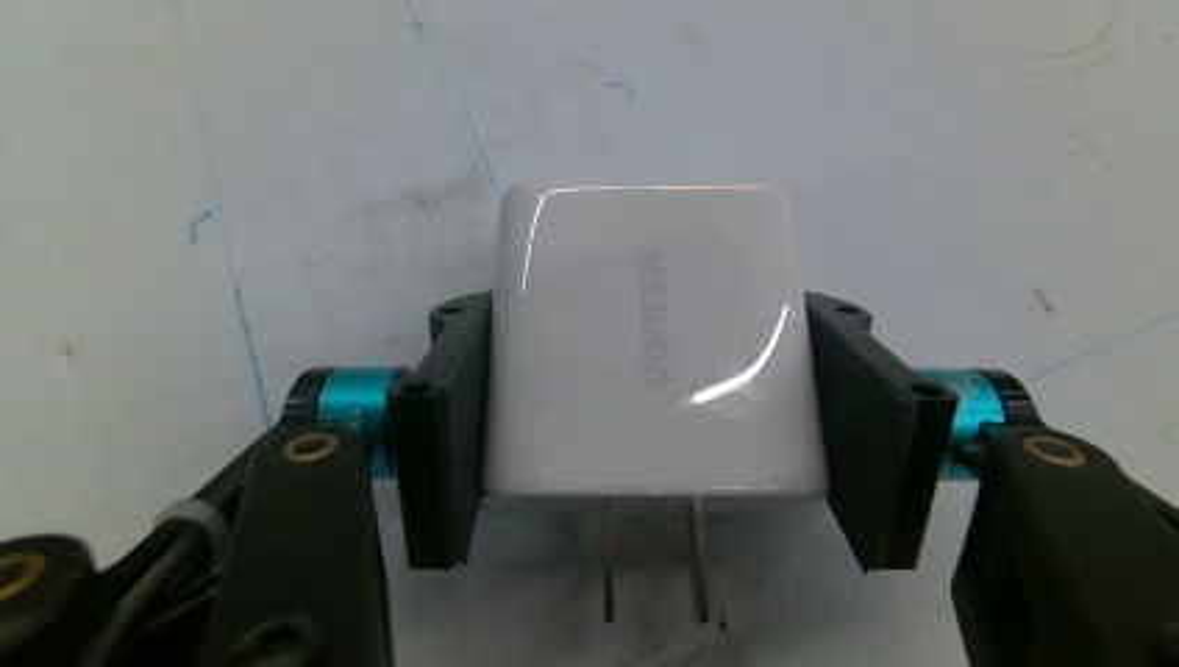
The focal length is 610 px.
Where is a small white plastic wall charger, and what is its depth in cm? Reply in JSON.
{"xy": [652, 409], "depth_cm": 7.5}
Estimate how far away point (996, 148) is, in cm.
12.9
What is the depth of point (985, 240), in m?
0.12
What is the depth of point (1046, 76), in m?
0.14
